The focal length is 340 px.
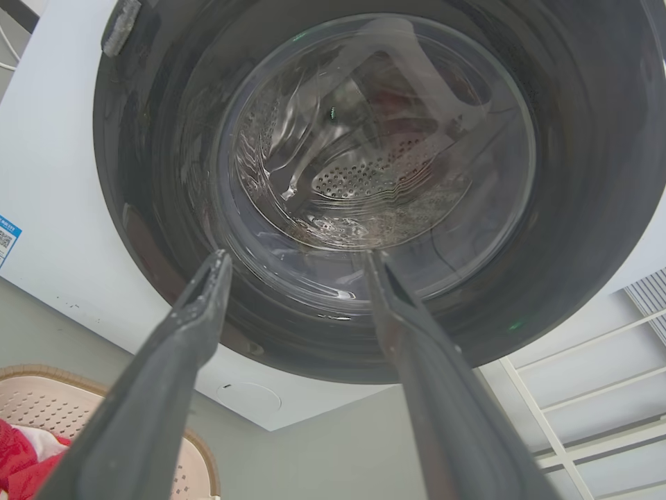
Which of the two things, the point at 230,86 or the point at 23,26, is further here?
the point at 23,26

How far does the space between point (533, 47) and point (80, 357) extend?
65.5cm

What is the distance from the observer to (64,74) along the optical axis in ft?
0.887

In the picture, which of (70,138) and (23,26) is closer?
(70,138)

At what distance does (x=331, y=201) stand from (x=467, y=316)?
7.98 inches

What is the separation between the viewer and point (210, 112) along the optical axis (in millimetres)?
290

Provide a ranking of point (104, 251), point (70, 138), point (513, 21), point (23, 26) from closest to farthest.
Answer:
point (513, 21) < point (70, 138) < point (104, 251) < point (23, 26)

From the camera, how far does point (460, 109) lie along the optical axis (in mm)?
318

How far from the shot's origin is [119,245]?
38.7 cm

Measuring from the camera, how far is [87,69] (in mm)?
267

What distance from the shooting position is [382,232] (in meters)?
0.423

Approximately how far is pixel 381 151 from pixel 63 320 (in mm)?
528

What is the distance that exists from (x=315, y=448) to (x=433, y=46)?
30.76 inches

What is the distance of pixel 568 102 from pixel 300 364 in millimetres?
384

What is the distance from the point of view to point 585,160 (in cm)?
29.3

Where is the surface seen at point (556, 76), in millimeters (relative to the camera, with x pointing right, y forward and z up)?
(170, 262, 132)

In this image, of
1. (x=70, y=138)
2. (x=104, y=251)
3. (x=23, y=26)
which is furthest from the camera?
(x=23, y=26)

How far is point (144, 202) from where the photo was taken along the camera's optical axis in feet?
1.042

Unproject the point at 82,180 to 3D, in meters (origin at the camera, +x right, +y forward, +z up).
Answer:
(-0.264, 0.333, 0.074)

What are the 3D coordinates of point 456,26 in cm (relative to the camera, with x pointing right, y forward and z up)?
(9.3, 25.2, 16.7)

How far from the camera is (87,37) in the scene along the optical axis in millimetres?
253

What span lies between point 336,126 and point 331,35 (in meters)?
0.094
